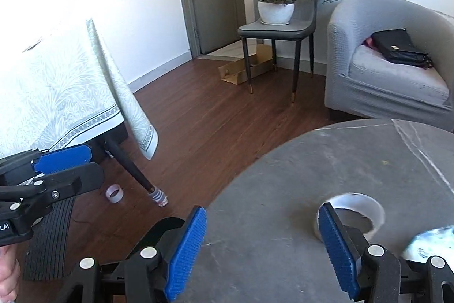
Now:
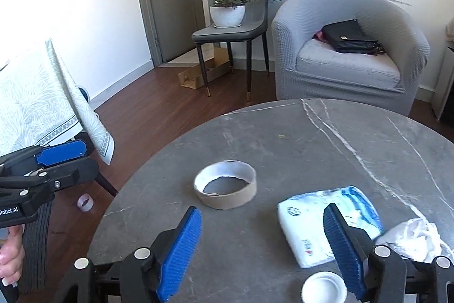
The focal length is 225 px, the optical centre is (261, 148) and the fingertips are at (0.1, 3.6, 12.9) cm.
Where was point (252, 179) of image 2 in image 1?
[377, 215]
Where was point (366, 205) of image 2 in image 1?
out of view
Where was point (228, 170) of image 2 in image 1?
[347, 202]
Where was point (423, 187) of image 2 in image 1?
out of view
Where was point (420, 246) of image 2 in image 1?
out of view
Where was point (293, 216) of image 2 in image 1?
[423, 258]
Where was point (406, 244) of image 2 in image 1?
out of view
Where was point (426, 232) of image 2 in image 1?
out of view
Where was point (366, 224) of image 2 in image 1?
out of view
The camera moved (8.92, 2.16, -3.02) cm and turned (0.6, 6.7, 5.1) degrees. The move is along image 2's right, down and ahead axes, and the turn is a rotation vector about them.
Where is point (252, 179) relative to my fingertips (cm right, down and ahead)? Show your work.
Match in image 1: (377, 215)
Lens distortion: too large to triangulate
Depth ~ 21.1 cm
Right of the camera = (x - centre x) * depth / focal length = (252 - 261) * 21.1 / 225 = -0.8 cm
Down from the camera = (y - centre y) * depth / focal length = (179 - 148) * 21.1 / 225 = 2.9 cm
Offset = (right, down, depth) - fingertips = (-0.8, 2.9, 21.1) - (0.1, 3.6, 12.9) = (-0.9, -0.7, 8.2) cm
Between the fingers? no
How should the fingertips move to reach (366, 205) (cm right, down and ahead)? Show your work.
Match in image 1: out of view, so can't triangulate
Depth ~ 17.0 cm
Right of the camera ~ 8.8 cm
Down from the camera ~ 4.8 cm
Offset = (right, down, depth) - fingertips = (8.8, 4.8, 17.0) - (0.1, 3.6, 12.9) = (8.7, 1.2, 4.1) cm
Between the fingers? no
